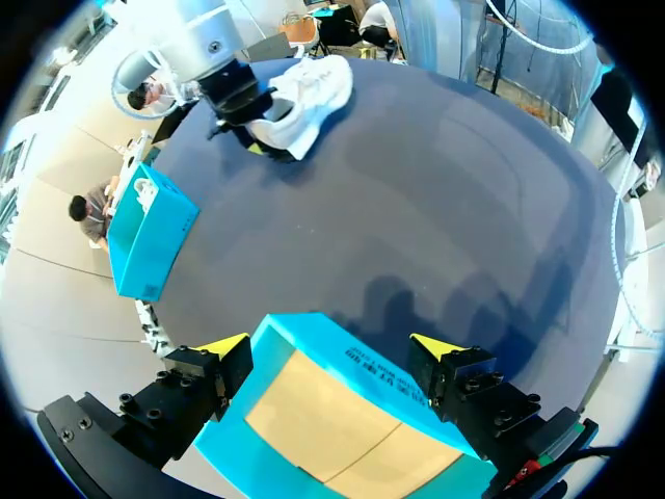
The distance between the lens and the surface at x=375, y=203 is 14 in.
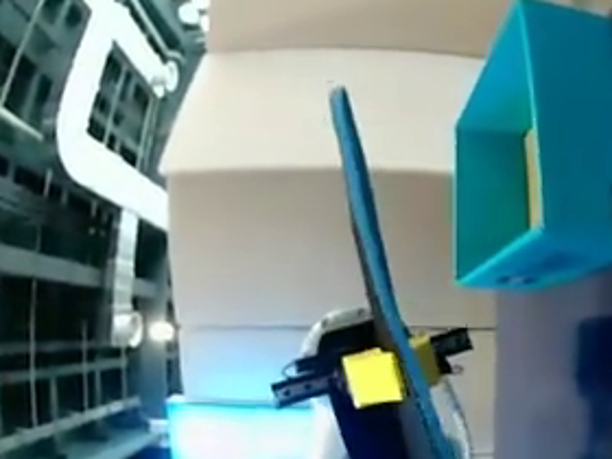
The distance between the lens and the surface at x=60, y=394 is 217 in.
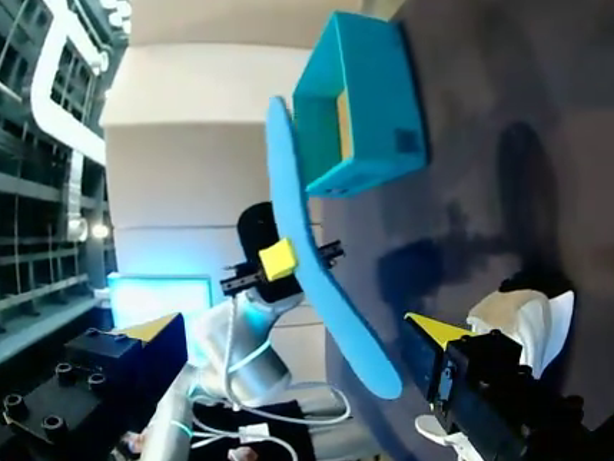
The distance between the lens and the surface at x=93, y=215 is 225 in.
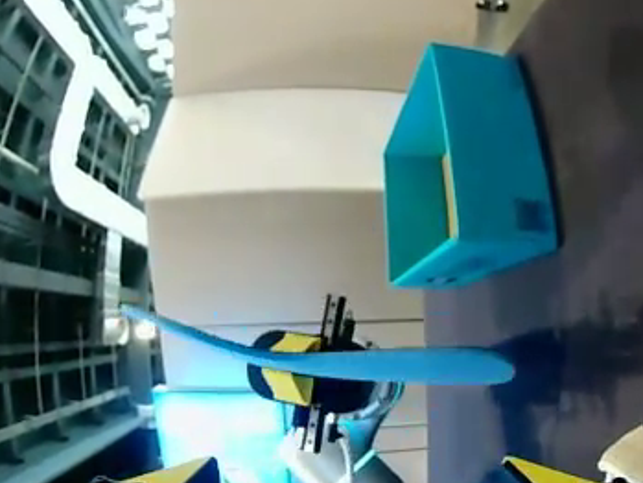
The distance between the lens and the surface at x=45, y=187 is 175 in.
